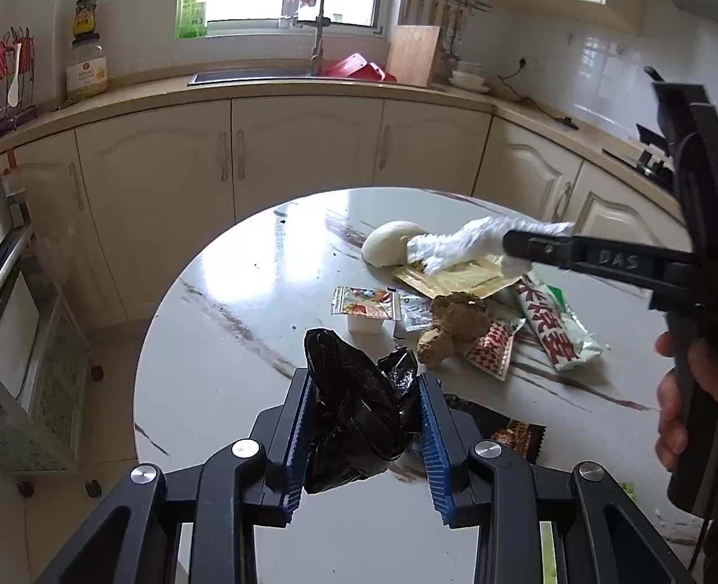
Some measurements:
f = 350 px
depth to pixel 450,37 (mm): 1267
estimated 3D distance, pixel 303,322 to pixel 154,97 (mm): 698
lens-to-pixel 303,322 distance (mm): 262
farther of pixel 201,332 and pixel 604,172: pixel 604,172
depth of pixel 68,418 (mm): 602
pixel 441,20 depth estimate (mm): 1200
